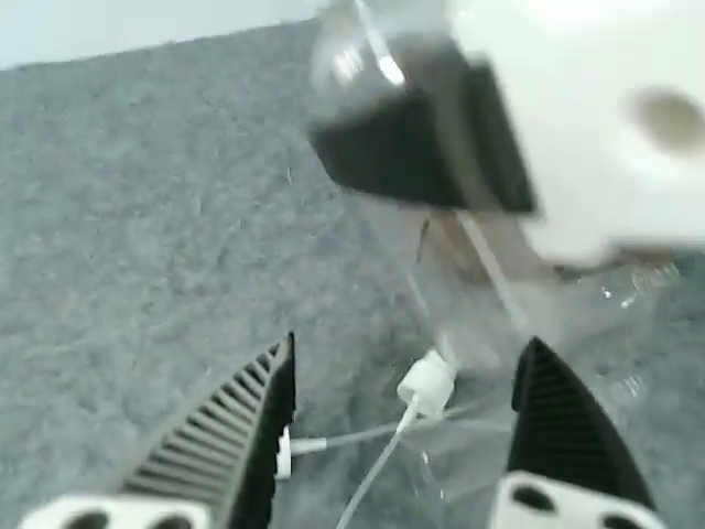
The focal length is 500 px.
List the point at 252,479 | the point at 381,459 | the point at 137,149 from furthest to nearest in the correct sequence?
the point at 137,149
the point at 381,459
the point at 252,479

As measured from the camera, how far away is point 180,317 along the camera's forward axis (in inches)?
10.94

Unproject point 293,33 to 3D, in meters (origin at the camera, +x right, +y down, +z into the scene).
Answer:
(-0.053, -0.213, 0.453)

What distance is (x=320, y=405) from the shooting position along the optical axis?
242 mm

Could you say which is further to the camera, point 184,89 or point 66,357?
point 184,89

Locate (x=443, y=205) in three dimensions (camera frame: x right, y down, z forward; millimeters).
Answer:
(19, -13, 106)

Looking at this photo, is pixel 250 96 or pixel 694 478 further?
pixel 250 96

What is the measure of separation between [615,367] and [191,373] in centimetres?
22.0

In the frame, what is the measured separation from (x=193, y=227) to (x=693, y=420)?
0.986 ft

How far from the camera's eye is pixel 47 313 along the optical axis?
0.930ft

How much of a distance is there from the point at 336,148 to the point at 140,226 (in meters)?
0.255

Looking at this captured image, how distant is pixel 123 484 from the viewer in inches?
3.08

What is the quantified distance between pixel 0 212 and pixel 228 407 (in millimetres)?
326

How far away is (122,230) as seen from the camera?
0.312 meters

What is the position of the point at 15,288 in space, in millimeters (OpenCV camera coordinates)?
(-199, 12, 295)

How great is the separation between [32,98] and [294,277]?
299mm

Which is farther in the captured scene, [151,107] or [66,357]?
[151,107]

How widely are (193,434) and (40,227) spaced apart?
290 mm

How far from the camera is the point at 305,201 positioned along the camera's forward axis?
1.095ft

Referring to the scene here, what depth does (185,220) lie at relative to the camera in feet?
1.091

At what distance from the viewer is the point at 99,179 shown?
36.0 centimetres

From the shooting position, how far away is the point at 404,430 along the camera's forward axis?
23.0 centimetres

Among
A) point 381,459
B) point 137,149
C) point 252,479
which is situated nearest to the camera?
point 252,479
